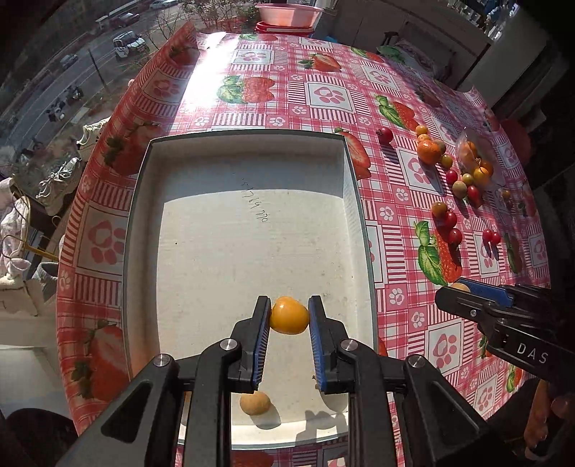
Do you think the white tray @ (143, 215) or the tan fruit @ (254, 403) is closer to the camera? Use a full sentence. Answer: Of the white tray @ (143, 215) and the tan fruit @ (254, 403), nearest the camera position is the tan fruit.
